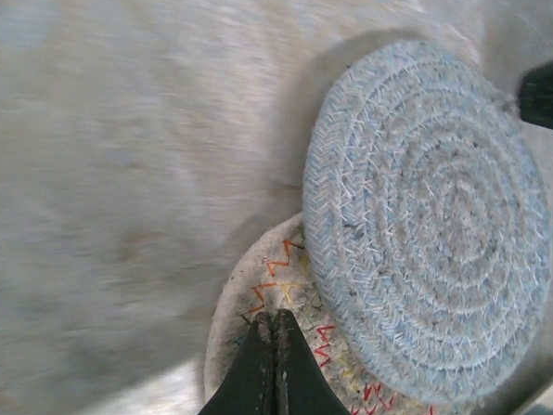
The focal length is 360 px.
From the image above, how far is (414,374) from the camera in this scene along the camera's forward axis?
10.3cm

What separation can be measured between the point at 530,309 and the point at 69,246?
146 mm

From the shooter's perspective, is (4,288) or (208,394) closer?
(4,288)

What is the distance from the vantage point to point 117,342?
8.6cm

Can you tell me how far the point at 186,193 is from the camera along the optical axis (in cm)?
9.0

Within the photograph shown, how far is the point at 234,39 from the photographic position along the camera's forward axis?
9.1cm

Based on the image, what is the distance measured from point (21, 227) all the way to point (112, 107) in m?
0.03

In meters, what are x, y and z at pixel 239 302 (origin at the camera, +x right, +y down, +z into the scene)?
(-0.010, 0.025, 0.096)

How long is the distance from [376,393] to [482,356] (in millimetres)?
37

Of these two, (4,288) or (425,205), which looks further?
(425,205)

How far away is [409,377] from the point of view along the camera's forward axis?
0.10 m

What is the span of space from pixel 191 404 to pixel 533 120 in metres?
0.14

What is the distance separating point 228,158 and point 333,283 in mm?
42

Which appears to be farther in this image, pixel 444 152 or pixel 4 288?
pixel 444 152

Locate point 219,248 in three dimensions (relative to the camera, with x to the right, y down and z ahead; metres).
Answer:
(-0.015, 0.011, 0.095)

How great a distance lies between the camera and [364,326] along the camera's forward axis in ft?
0.32

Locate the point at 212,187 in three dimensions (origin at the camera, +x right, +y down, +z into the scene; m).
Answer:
(-0.016, -0.005, 0.093)

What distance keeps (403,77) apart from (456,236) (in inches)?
1.99

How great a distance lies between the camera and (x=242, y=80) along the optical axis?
0.09m

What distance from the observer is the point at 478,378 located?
0.376 ft

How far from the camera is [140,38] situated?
8.2 centimetres
